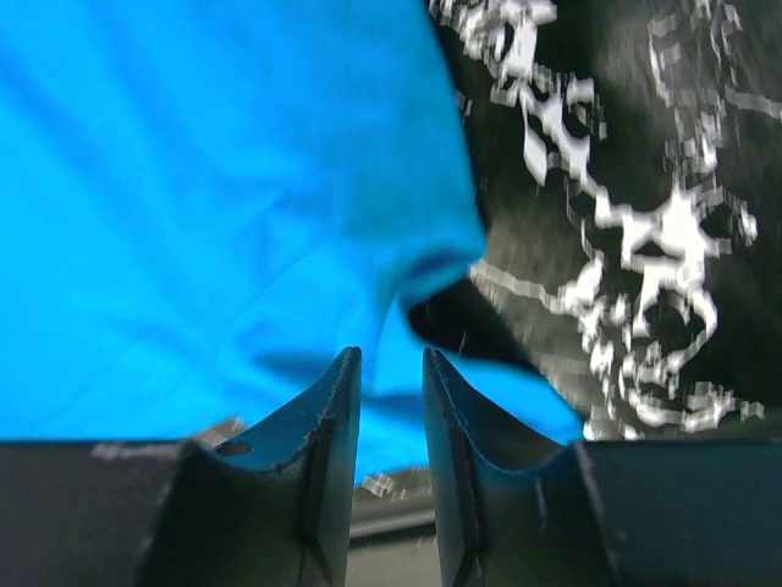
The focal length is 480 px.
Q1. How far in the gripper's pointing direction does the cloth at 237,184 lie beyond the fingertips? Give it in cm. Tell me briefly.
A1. Still 7.3 cm.

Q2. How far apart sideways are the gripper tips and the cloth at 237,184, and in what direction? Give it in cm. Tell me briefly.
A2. 6.0 cm left, more or less.

